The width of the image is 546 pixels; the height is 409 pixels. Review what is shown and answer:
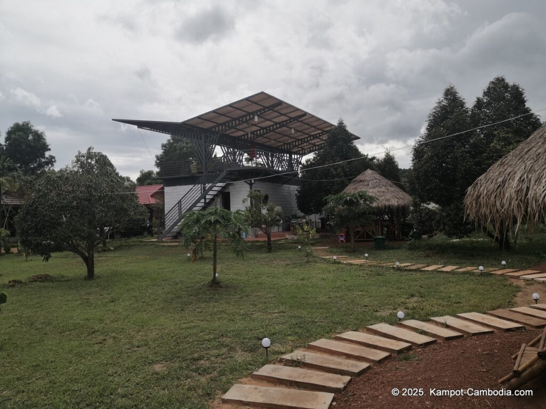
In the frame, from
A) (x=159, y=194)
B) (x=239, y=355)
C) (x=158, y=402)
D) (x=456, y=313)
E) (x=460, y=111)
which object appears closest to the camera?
(x=158, y=402)

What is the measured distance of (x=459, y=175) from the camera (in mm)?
10375

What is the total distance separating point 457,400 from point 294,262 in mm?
8123

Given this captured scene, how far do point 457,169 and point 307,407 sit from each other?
999 cm

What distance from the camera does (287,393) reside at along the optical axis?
2779 mm

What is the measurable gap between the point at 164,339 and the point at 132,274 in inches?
225

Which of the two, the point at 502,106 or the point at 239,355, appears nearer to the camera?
the point at 239,355

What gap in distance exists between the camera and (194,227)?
7105 millimetres

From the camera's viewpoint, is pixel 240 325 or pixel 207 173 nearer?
pixel 240 325

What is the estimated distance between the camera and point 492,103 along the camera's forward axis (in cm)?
1229

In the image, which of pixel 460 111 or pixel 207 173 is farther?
pixel 207 173

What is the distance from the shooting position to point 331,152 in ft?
64.1

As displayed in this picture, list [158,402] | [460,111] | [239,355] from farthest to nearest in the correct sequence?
[460,111]
[239,355]
[158,402]

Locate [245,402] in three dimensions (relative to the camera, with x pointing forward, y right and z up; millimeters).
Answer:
(2697, -220, -1554)

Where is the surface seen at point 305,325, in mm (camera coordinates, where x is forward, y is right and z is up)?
(4574, 436, -1614)

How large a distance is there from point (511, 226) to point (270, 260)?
779cm

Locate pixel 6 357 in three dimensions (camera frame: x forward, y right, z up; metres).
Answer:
(3.95, -3.07, -1.76)

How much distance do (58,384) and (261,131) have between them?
19224 mm

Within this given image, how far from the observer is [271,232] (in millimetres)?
22047

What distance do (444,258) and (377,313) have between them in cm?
634

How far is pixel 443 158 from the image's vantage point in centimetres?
1084

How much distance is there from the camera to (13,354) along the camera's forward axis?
13.3 ft

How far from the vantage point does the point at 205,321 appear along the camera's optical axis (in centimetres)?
503
